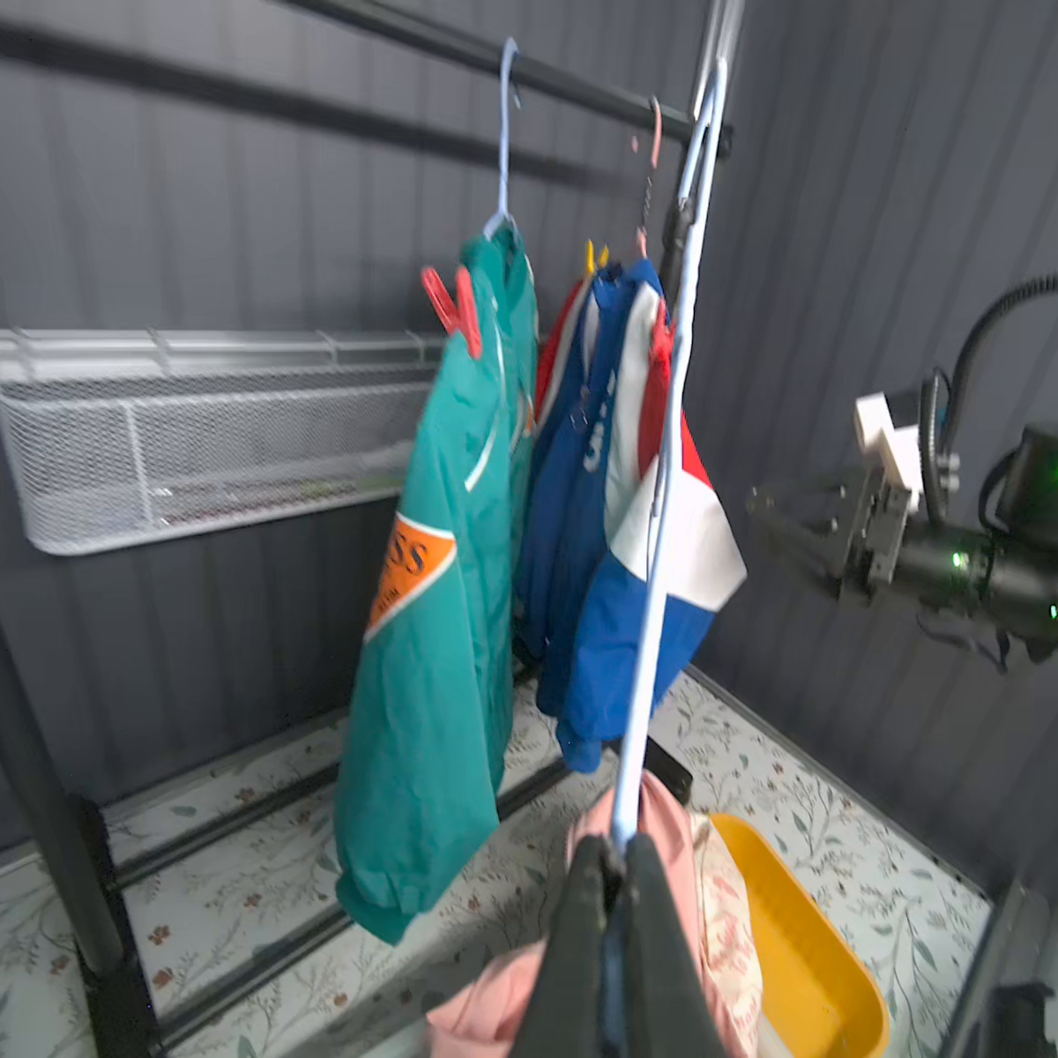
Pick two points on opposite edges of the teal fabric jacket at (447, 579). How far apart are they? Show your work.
Physical size ≈ 49.1 cm
Edge pixels: (398, 941), (495, 233)
Size in pixels = √((495 − 398)² + (941 − 233)²) = 715 px
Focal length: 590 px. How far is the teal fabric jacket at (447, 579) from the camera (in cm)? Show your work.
Depth = focal length × physical size ÷ size in pixels = 590 × 49.1 ÷ 715 = 40.5 cm
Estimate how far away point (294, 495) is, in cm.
54.3
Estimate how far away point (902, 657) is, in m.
0.802
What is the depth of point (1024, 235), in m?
0.619
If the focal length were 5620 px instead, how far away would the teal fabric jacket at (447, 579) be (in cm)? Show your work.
Depth = focal length × physical size ÷ size in pixels = 5620 × 49.1 ÷ 715 = 385.9 cm
